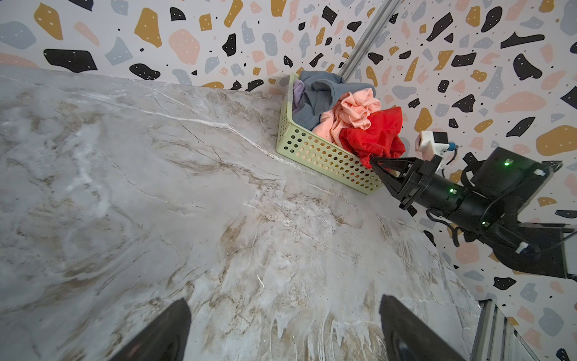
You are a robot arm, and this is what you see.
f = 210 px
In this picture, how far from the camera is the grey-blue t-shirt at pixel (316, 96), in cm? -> Maybe 42.5 centimeters.
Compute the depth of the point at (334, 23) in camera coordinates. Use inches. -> That's 22.1 inches.
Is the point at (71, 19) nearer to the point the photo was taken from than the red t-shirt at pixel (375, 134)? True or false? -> True.
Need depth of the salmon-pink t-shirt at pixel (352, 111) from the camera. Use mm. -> 414 millimeters or so.
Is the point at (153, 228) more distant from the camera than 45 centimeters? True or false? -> False.
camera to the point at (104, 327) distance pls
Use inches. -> 7.4 inches from the camera.
